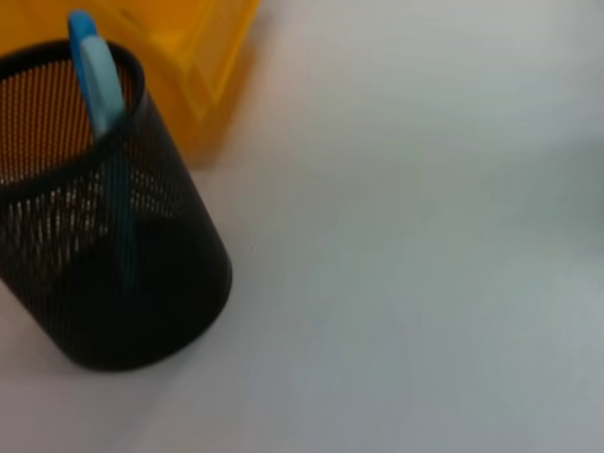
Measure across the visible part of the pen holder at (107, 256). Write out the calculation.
Actual size ≈ 12.8 cm
Edges: (14, 54), (155, 360)
Size in pixels = √((155 - 14)² + (360 - 54)²) = 337 px
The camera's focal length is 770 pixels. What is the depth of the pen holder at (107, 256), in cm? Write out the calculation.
Depth = focal length · actual size / size in pixels = 770 · 12.8 / 337 = 29.2 cm
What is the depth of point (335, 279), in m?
0.33
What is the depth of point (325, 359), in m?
0.30
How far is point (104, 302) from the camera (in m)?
0.29
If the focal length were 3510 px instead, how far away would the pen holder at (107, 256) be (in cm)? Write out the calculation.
Depth = focal length · actual size / size in pixels = 3510 · 12.8 / 337 = 133.3 cm
